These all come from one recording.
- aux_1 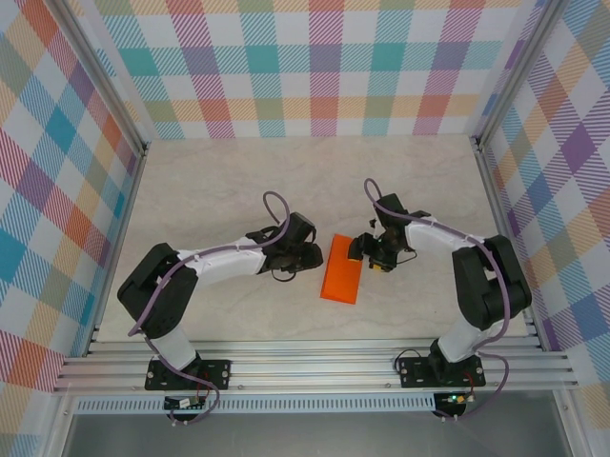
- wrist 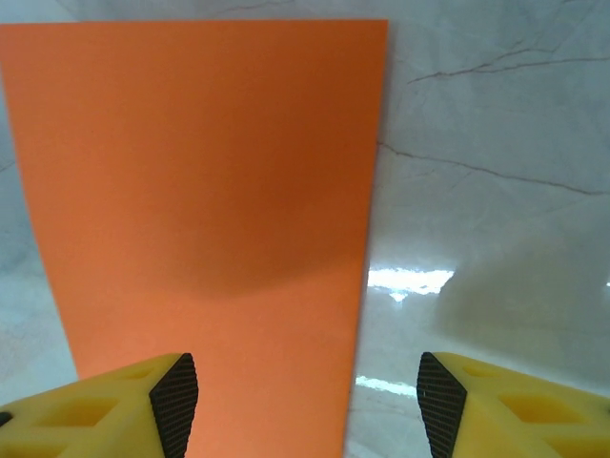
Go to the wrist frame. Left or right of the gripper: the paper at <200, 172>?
left
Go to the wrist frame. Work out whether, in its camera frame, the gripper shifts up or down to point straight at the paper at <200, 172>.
up
